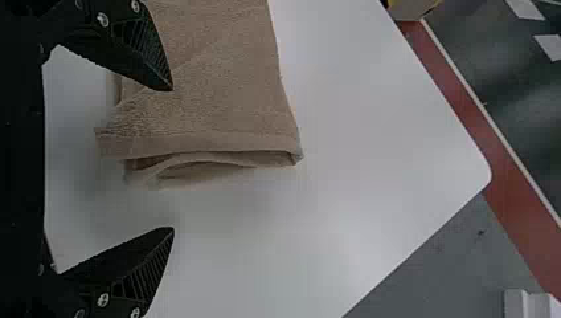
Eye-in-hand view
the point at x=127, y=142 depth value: 21cm.
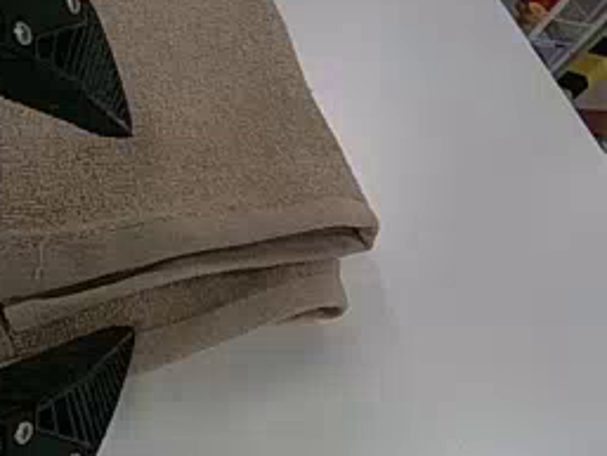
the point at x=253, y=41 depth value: 34cm.
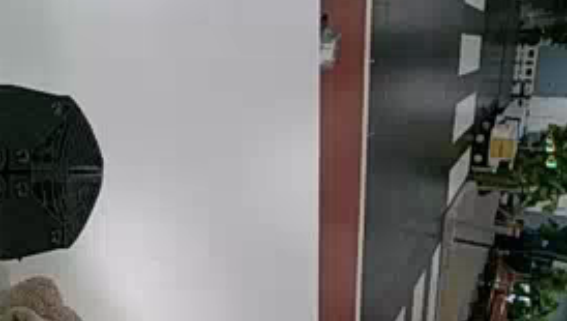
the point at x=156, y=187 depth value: 34cm.
